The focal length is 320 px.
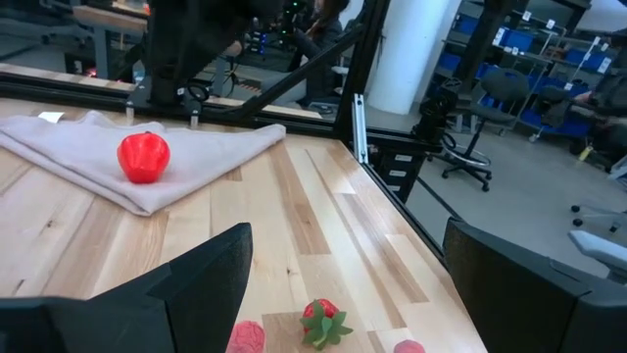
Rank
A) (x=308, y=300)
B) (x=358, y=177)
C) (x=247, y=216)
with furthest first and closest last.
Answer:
(x=358, y=177) → (x=247, y=216) → (x=308, y=300)

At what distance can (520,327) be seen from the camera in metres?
0.07

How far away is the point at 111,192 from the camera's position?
352mm

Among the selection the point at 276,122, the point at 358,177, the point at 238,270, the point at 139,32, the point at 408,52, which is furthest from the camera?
the point at 408,52

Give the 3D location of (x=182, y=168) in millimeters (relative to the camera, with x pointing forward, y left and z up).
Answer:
(433, 183, 16)

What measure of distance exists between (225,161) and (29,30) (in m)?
4.40

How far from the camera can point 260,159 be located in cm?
53.1

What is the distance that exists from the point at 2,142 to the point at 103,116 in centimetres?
13.4

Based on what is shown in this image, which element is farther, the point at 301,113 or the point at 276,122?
the point at 301,113

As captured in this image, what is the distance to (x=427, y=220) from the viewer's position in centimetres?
239.0

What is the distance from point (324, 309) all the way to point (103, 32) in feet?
5.94

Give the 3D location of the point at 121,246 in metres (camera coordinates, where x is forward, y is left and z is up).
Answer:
(0.296, 0.183, -0.063)

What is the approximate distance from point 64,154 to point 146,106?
0.20 metres

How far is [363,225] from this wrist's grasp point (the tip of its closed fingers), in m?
0.33

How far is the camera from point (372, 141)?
2.447 feet

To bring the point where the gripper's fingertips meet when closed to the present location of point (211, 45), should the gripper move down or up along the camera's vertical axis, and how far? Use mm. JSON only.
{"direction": "up", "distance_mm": 132}

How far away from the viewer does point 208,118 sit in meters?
0.61

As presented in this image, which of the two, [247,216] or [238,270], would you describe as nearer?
[238,270]

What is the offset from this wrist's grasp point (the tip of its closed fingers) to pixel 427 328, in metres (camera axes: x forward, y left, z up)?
(0.193, -0.096, -0.124)

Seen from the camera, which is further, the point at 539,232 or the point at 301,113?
the point at 539,232

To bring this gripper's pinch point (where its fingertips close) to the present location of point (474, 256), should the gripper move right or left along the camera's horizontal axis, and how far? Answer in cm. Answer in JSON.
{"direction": "right", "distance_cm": 3.4}

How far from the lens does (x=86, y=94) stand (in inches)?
21.83

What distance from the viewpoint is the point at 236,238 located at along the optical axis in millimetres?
92

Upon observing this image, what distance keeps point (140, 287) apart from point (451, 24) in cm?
589.0

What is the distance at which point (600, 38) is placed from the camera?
5.07 m

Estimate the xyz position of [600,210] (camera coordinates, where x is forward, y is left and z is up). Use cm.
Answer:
(345.3, -311.7, -33.7)

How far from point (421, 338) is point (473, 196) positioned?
304.9cm
